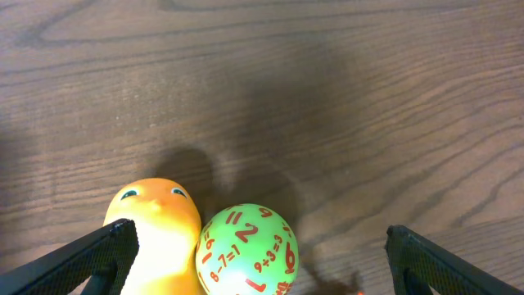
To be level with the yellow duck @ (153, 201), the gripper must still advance 2.2 inches.
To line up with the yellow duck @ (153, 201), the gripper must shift left.
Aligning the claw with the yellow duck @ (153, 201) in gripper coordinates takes 2.5 inches left and 0.9 inches down.
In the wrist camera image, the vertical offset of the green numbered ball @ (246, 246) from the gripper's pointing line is 1.6 inches down.
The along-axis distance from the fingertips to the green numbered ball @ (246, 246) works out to 1.5 inches.
